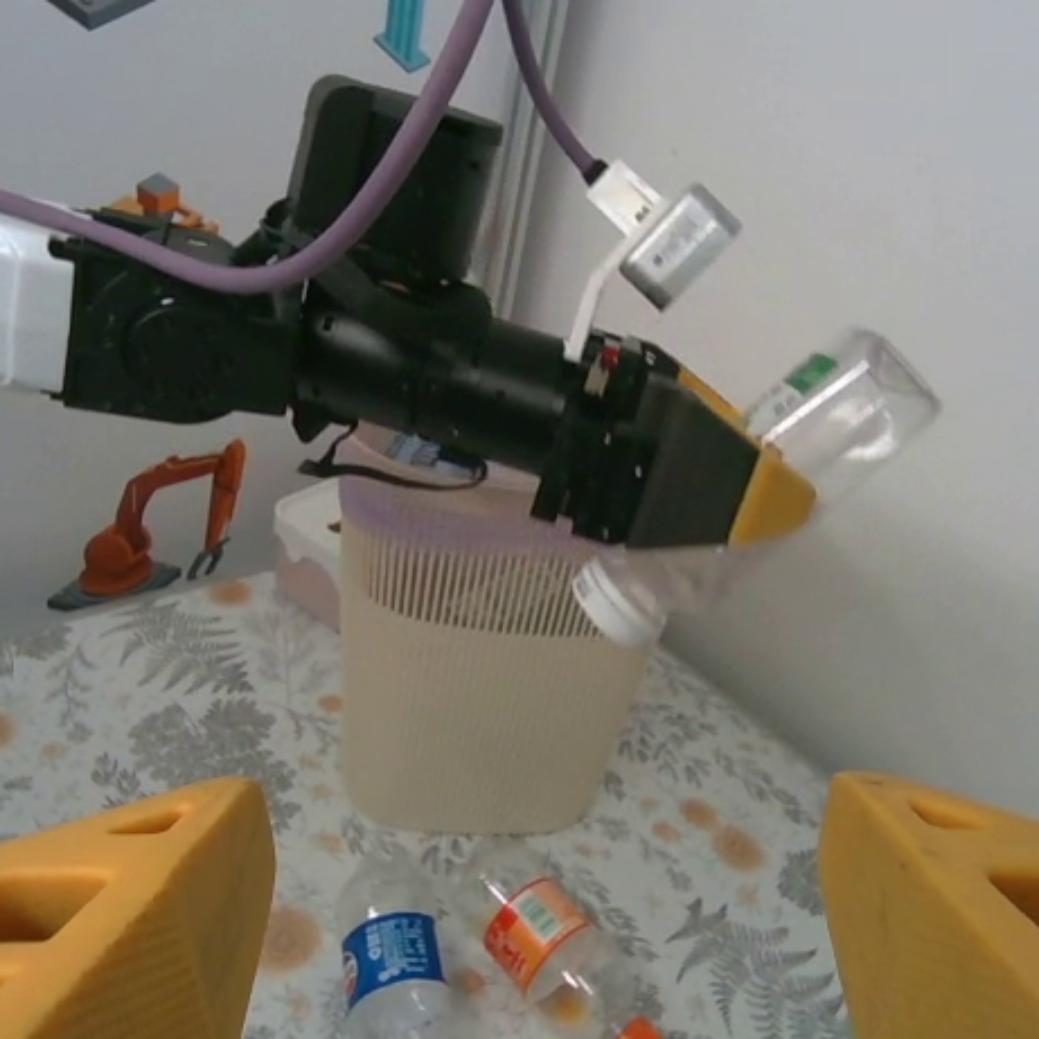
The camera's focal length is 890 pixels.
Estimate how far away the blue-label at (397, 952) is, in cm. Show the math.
Actual span ≈ 5.2 cm
Endpoints: (344, 968), (435, 942)
Span in the image = √((435 − 344)² + (968 − 942)²) = 95 px
Depth = focal length × actual span / span in the image = 890 × 5.2 / 95 = 48.7 cm
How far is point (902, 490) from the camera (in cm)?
72.2
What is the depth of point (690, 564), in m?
0.345
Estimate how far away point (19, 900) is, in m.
0.072
